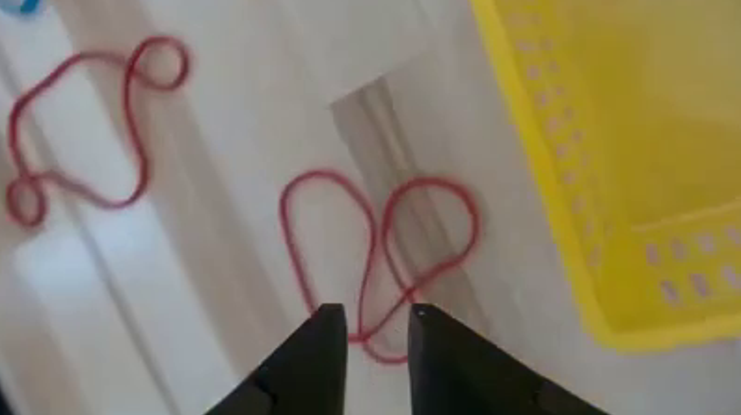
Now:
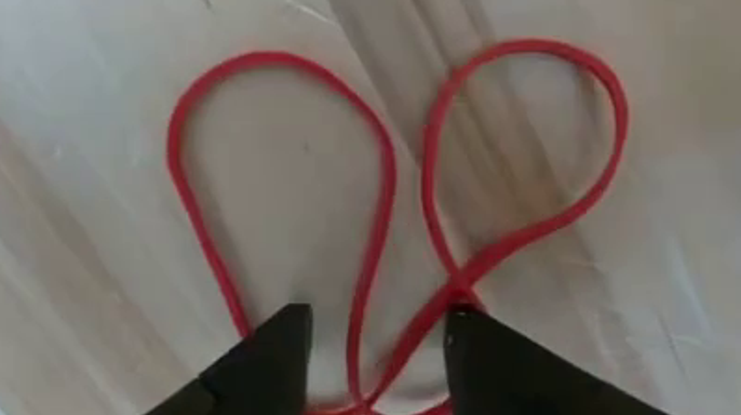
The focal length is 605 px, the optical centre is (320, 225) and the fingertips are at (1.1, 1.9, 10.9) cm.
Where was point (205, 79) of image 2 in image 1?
[297, 178]
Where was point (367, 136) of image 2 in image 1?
[363, 214]
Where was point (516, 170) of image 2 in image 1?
[432, 237]
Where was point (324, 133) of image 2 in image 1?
[344, 210]
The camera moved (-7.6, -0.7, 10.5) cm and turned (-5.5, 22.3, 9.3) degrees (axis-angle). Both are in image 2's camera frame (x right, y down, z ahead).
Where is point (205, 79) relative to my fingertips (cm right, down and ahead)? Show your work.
Match in image 1: (297, 178)
Lens distortion: small
Corrected for the turn = (297, 178) rotated by (5.5, -22.3, -9.3) degrees = (30, 136)
Parallax in x = 30 - 205 = -175 px
Pixels from centre = 30 - 320 = -290 px
Depth = (focal length × move right - pixels from centre × move ahead) / parallax = (605 × (-7.6) - (-290) × 10.5) / (-175) = (-4598 - (-3045)) / (-175) = -1553 / (-175) = 8.9 cm
Right of the camera = (x - centre x) × depth / focal length = (205 - 320) × 8.9 / 605 = -1.7 cm
Down from the camera = (y - centre y) × depth / focal length = (79 - 225) × 8.9 / 605 = -2.1 cm
From the fingertips = (right, down, depth) - fingertips = (-1.7, -2.1, 8.9) - (1.1, 1.9, 10.9) = (-2.8, -4.0, -2.0) cm
Would closing now pinch that exact spot? no
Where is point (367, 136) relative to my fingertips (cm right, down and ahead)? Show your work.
Match in image 1: (363, 214)
Lens distortion: small
Corrected for the turn = (363, 214) rotated by (5.5, -22.3, -9.3) degrees = (113, 166)
Parallax in x = 113 - 367 = -254 px
Pixels from centre = 113 - 320 = -207 px
Depth = (focal length × move right - pixels from centre × move ahead) / parallax = (605 × (-7.6) - (-207) × 10.5) / (-254) = (-4598 - (-2173.5)) / (-254) = -2424.5 / (-254) = 9.5 cm
Right of the camera = (x - centre x) × depth / focal length = (367 - 320) × 9.5 / 605 = 0.7 cm
Down from the camera = (y - centre y) × depth / focal length = (136 - 225) × 9.5 / 605 = -1.4 cm
From the fingertips = (right, down, depth) - fingertips = (0.7, -1.4, 9.5) - (1.1, 1.9, 10.9) = (-0.4, -3.3, -1.4) cm
Would closing now pinch that exact spot? no
